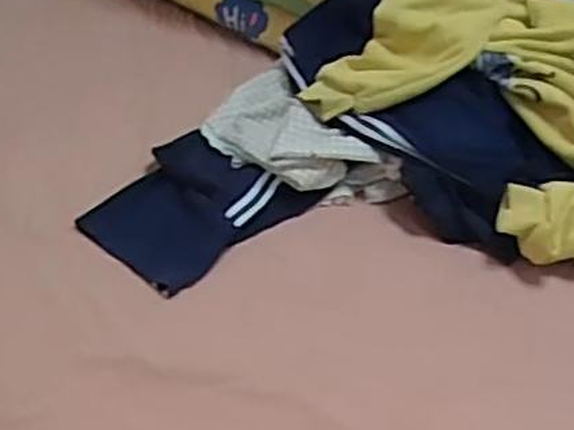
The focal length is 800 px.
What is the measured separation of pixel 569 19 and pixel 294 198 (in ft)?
1.712

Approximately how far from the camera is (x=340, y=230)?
1161mm

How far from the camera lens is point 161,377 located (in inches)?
37.18

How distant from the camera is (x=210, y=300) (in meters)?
1.044

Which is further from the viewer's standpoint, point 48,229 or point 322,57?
point 322,57

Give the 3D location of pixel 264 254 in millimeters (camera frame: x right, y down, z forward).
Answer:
(-31, 55, 1112)

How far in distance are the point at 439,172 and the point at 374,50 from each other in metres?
0.239

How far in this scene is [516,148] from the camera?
3.854 feet

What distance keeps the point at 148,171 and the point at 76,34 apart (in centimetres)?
40.2

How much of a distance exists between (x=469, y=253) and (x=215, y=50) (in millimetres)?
638

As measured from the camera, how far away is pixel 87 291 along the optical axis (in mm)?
1031

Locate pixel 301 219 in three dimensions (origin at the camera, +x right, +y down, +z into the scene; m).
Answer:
(0.021, 0.006, 1.166)

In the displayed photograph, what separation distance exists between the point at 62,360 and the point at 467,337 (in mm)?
520

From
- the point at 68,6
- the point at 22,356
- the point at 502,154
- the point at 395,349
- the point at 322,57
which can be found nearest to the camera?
the point at 22,356

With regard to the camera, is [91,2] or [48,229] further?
[91,2]

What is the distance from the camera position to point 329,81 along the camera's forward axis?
122.1 centimetres

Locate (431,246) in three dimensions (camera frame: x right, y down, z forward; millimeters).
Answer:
(208, 45, 1155)

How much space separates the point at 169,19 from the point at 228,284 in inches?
27.45

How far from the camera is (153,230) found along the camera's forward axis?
43.54 inches

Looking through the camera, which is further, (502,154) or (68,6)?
(68,6)

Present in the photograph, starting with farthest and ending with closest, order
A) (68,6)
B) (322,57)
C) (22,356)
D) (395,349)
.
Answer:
(68,6), (322,57), (395,349), (22,356)

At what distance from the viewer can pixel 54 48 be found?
1436 mm

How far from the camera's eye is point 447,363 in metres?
1.059
